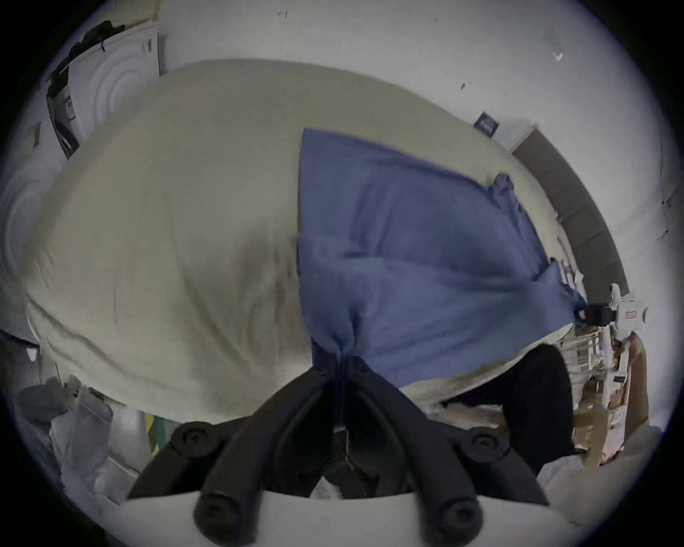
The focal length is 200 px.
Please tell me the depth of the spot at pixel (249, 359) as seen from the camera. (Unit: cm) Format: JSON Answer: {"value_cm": 14.9}
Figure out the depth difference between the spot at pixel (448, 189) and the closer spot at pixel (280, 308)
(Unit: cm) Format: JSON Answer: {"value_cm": 12.8}
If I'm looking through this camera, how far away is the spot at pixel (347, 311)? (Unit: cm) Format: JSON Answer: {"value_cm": 18.6}
